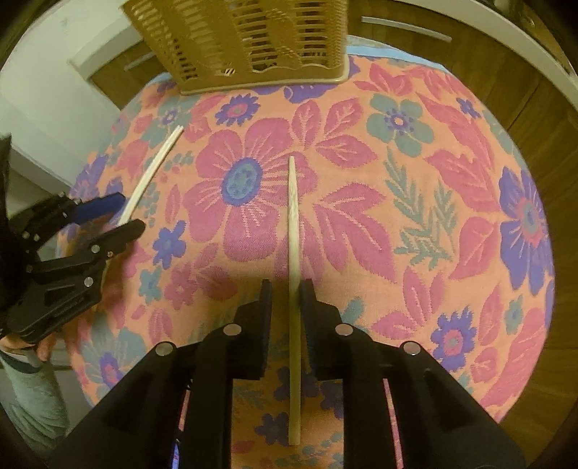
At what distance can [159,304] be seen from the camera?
0.459 feet

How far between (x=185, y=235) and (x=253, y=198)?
0.06 m

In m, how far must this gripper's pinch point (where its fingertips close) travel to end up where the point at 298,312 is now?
0.01

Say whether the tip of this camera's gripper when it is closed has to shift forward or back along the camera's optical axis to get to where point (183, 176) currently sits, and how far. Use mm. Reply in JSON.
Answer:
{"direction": "forward", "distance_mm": 35}

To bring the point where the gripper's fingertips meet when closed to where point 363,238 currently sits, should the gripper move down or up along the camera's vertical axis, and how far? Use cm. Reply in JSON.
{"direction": "up", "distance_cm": 3.4}

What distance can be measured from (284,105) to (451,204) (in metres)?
0.15

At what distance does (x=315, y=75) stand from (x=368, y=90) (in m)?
0.05

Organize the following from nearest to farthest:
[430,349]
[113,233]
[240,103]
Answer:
[430,349] → [113,233] → [240,103]

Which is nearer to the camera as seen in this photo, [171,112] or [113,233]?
[113,233]

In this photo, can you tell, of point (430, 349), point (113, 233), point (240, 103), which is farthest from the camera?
point (240, 103)

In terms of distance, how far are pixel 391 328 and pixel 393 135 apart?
0.452 feet

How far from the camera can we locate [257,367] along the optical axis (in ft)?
0.21

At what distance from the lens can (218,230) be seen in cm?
14.6

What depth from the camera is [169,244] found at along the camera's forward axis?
150 millimetres

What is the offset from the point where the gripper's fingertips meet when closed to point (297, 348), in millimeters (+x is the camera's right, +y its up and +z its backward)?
(4, -31, 10)

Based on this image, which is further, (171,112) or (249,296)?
(171,112)

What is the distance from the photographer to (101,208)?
147 mm

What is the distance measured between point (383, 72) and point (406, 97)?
0.141 ft

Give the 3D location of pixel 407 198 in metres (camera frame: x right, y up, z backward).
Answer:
(0.080, 0.024, -0.132)

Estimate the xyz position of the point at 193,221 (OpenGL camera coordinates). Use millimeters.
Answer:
(-69, 10, -151)

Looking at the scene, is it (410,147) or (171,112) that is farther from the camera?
(171,112)

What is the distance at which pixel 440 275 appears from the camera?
11.6 cm

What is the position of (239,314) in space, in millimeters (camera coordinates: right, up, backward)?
(-21, -34, -88)

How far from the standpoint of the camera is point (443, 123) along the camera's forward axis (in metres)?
0.14

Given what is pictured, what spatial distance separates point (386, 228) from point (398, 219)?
0.034ft

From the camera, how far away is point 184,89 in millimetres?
190

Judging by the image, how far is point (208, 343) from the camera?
0.07m
